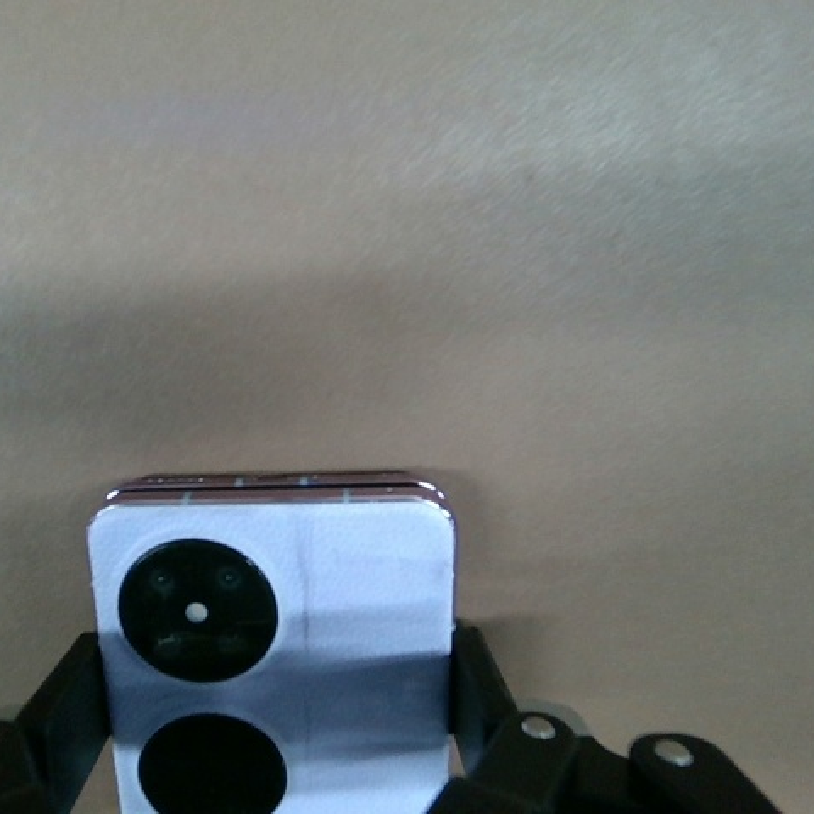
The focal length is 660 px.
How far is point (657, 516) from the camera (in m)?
0.14
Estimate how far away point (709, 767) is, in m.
0.10
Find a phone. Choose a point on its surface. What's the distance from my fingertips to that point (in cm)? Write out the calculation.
Where the fingertips would meet: pixel (281, 648), depth: about 16.4 cm
Phone: pixel (273, 606), depth: about 12.9 cm
Forward = object depth - fingertip depth = 12.9 - 16.4 = -3.5 cm
Right of the fingertips: about 0.1 cm
Down from the fingertips: about -2.1 cm
Distance = sqrt(forward^2 + right^2 + down^2) = sqrt((-3.5)^2 + 0.1^2 + (-2.1)^2) = 4.1 cm
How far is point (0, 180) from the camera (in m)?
0.13
